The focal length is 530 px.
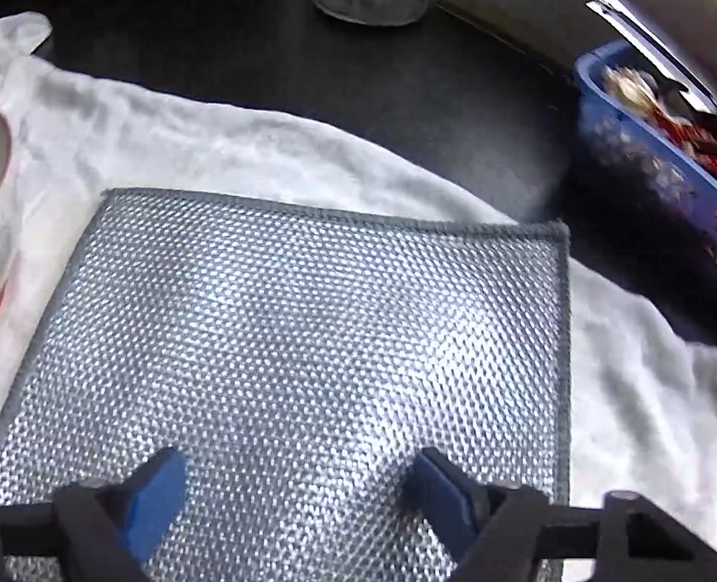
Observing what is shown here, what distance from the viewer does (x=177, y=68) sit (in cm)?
28.1

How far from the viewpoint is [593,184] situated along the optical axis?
0.238 m

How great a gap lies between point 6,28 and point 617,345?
42.2 cm

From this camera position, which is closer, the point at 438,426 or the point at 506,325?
the point at 438,426

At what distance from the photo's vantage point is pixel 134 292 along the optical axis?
0.189m

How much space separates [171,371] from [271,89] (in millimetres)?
169

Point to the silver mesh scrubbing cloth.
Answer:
(301, 340)

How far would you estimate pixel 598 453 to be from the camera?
0.168 meters

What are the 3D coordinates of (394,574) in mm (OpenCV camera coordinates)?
(12, 81, 140)

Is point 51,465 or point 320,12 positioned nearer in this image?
point 51,465

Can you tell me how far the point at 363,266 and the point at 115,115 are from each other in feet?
0.512

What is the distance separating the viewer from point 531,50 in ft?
1.044

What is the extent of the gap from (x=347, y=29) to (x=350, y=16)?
0.034 ft

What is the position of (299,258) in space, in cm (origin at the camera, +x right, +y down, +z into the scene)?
(-2.2, -1.2, 20.4)

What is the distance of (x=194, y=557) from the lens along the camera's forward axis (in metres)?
0.138

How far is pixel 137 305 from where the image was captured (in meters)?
0.185

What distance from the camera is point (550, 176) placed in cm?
24.9

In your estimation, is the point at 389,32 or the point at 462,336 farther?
the point at 389,32
